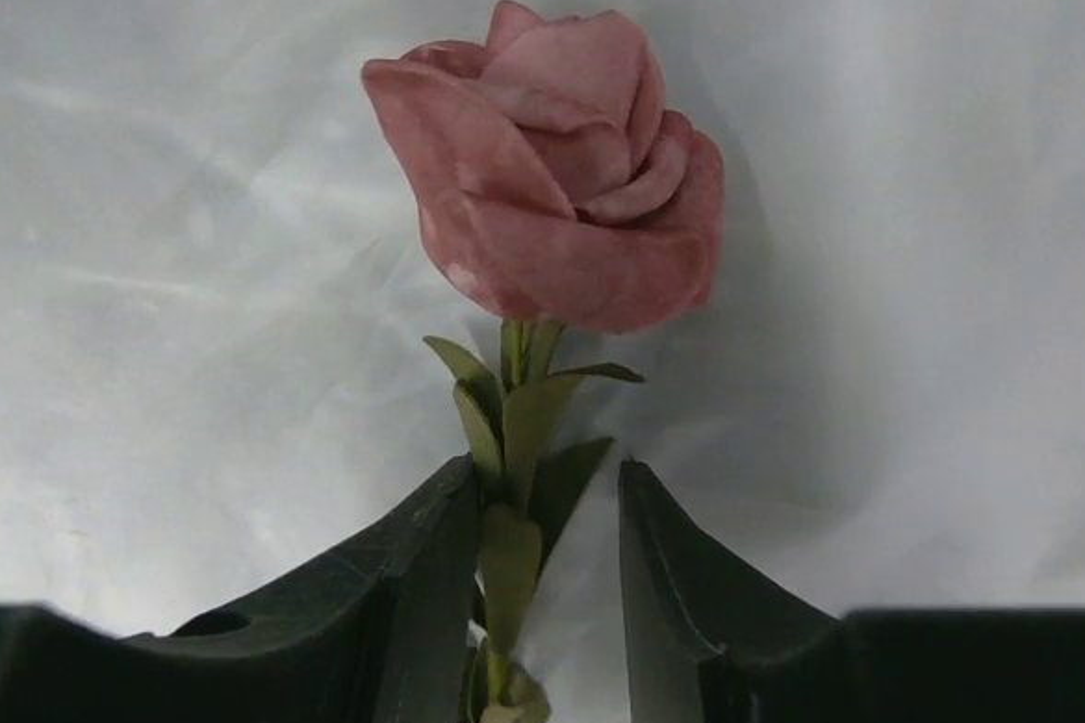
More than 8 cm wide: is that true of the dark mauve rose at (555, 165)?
No.
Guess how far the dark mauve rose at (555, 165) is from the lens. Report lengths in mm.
I'd say 102 mm.
